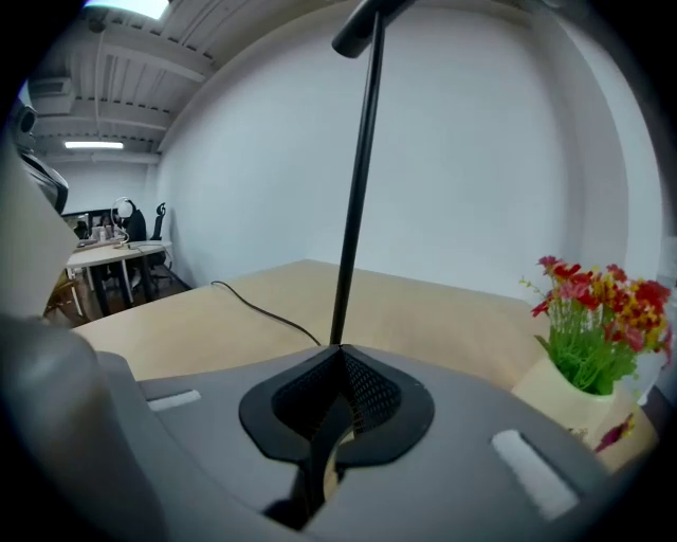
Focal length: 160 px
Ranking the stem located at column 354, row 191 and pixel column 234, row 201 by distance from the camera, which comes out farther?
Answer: That would be pixel column 234, row 201.
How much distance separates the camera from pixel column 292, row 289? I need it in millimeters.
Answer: 383 millimeters.
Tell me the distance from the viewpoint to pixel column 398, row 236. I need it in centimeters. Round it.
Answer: Roughly 56 centimeters from the viewpoint.
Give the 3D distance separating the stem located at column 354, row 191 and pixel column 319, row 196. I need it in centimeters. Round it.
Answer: Estimated: 61 centimeters.
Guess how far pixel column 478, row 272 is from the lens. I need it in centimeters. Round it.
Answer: 47 centimeters or so.
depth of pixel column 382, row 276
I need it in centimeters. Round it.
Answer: Somewhere near 55 centimeters.
